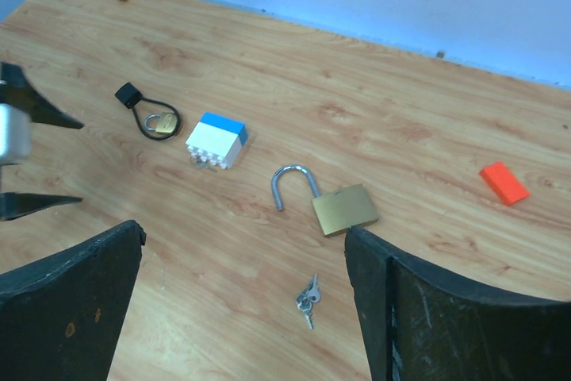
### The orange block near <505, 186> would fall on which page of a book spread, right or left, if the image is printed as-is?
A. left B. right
B. right

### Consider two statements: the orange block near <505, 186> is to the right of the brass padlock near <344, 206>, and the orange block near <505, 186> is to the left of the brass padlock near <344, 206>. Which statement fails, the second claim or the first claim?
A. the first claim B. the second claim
B. the second claim

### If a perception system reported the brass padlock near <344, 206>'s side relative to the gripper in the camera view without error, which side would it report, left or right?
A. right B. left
A. right

